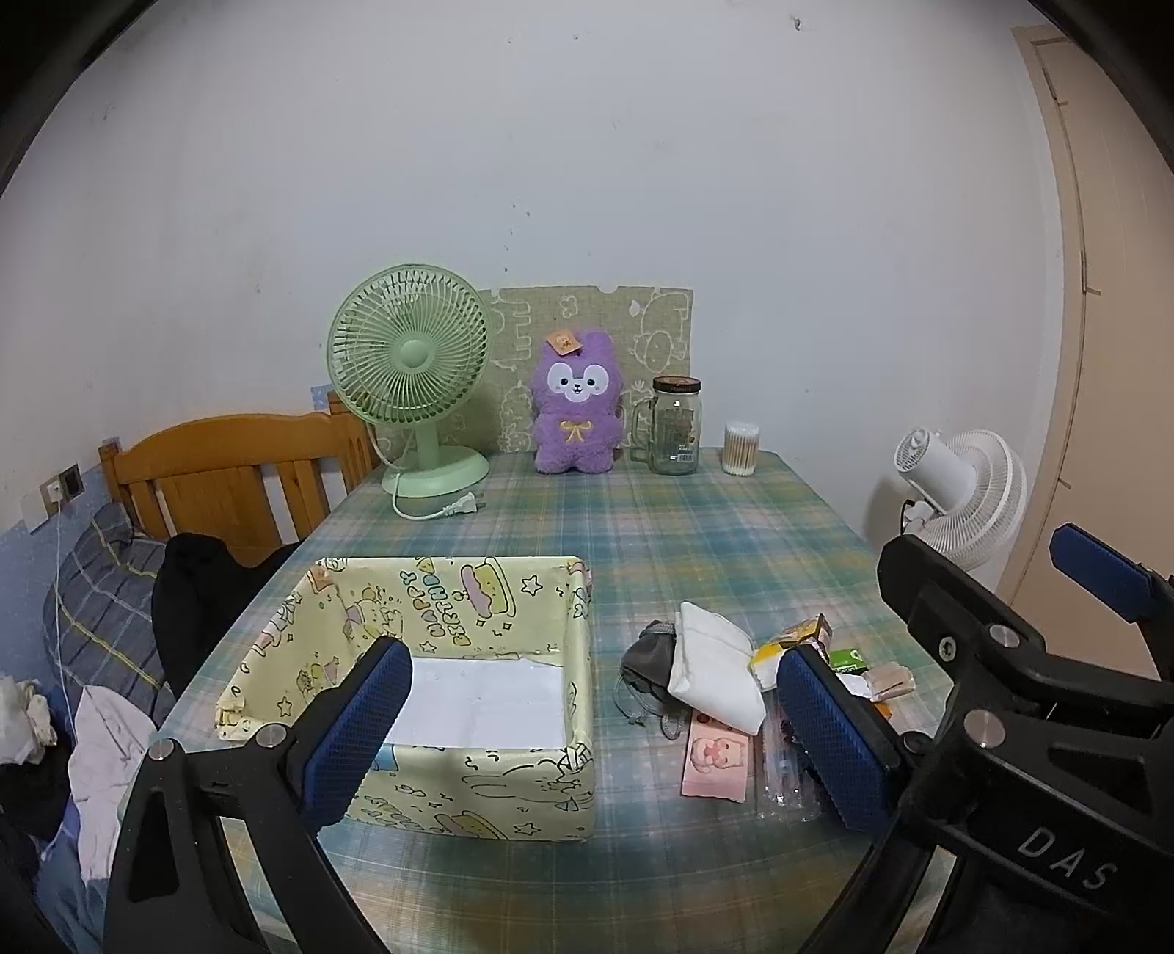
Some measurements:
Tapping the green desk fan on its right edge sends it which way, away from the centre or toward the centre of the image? Away from the centre.
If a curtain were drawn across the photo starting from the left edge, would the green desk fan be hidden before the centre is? Yes.
